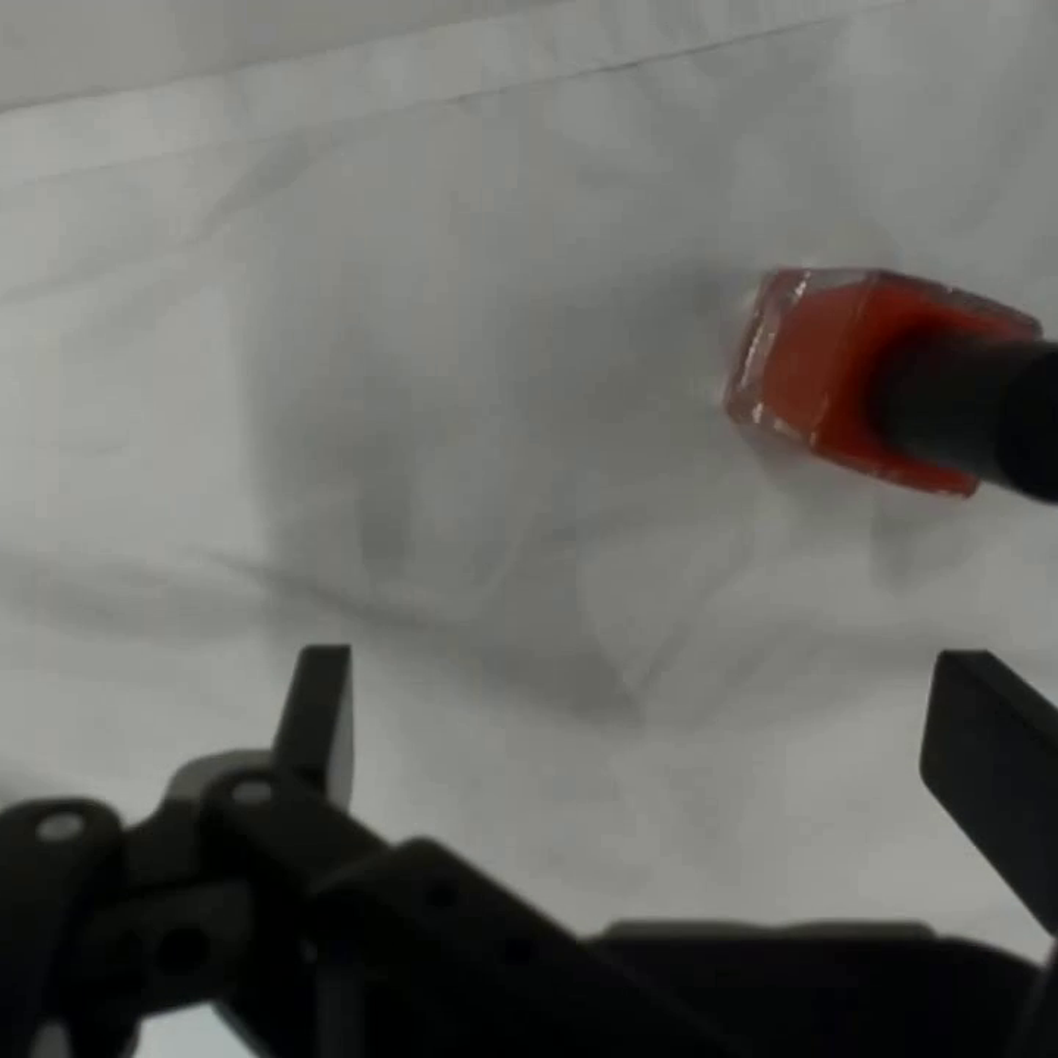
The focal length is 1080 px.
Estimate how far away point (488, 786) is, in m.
0.213
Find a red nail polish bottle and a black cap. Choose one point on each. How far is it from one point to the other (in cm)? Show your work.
Red nail polish bottle: at (901, 372), depth ~ 14.3 cm
Black cap: at (1026, 413), depth ~ 11.5 cm
Gap across the image ~ 0.9 cm
Depth gap = 14.3 - 11.5 = 2.8 cm
Straight-line distance = sqrt(gap across the image**2 + depth gap**2) = sqrt(0.9**2 + 2.8**2) = 2.9 cm
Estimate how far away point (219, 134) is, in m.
0.181
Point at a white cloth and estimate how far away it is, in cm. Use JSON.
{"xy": [46, 406], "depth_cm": 19.2}
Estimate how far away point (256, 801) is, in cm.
11.3
